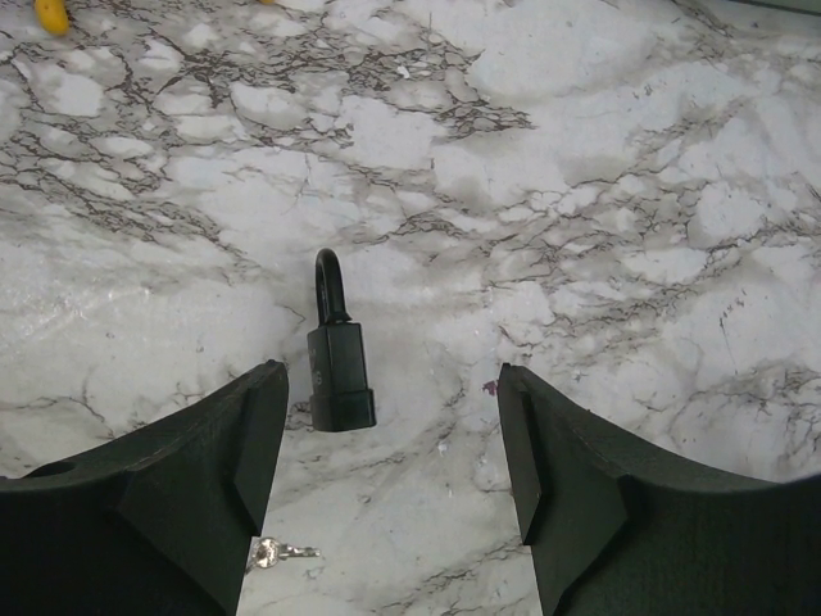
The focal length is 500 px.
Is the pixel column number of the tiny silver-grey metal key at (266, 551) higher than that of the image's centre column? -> no
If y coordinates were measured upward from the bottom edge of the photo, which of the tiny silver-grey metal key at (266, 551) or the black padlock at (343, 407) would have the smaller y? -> the tiny silver-grey metal key
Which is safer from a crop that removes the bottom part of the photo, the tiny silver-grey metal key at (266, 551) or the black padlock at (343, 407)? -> the black padlock
